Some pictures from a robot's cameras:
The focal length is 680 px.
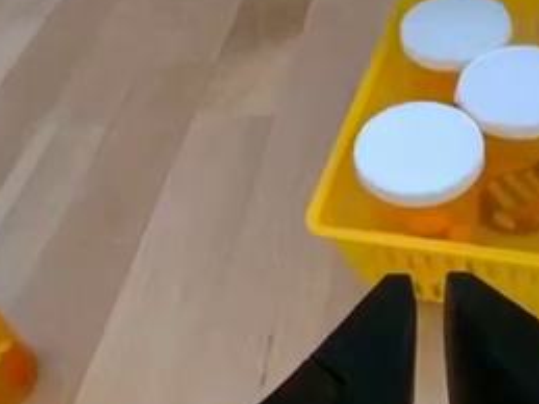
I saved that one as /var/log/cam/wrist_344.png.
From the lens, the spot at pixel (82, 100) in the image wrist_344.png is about 397 millimetres away.
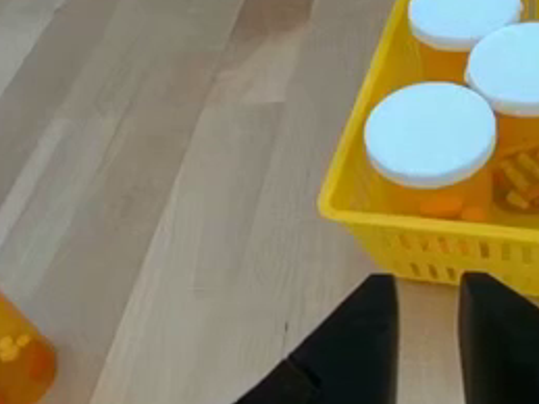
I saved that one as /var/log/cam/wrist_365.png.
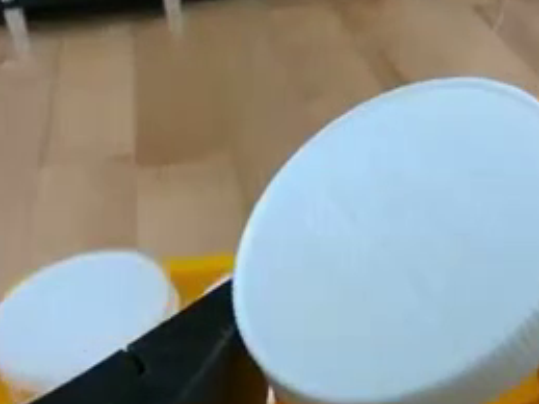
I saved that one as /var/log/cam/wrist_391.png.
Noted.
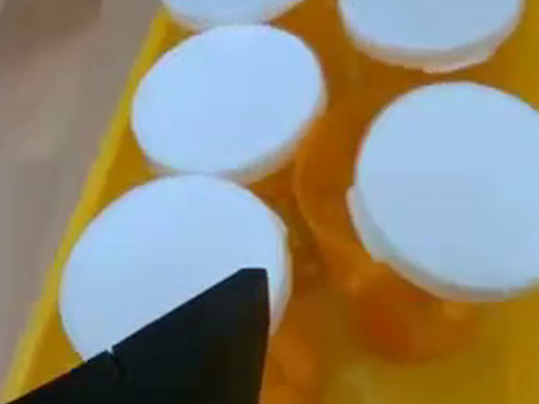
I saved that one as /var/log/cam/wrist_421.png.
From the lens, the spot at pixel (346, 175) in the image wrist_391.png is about 89 millimetres away.
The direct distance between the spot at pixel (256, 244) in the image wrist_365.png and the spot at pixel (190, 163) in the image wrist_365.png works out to 67 millimetres.
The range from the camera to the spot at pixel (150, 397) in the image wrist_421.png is 67 millimetres.
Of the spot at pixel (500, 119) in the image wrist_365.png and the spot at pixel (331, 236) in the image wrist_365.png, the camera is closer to the spot at pixel (500, 119) in the image wrist_365.png.
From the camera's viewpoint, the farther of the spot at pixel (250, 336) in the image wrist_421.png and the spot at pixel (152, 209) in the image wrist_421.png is the spot at pixel (152, 209) in the image wrist_421.png.
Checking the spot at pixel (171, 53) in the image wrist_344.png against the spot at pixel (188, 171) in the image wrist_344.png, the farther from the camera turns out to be the spot at pixel (171, 53) in the image wrist_344.png.
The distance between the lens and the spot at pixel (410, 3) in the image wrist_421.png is 153 millimetres.
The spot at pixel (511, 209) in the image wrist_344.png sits 255 millimetres from the camera.
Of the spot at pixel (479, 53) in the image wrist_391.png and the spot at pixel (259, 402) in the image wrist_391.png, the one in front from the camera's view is the spot at pixel (259, 402) in the image wrist_391.png.
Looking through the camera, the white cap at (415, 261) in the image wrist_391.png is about 76 millimetres away.
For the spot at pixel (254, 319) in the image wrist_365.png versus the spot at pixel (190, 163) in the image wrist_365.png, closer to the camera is the spot at pixel (254, 319) in the image wrist_365.png.
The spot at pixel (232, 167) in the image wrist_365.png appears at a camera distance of 330 millimetres.
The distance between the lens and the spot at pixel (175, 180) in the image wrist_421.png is 144 millimetres.
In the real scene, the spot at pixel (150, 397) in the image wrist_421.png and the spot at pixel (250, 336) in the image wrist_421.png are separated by 28 millimetres, point to point.
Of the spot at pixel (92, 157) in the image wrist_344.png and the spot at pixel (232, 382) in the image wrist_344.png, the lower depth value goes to the spot at pixel (232, 382) in the image wrist_344.png.
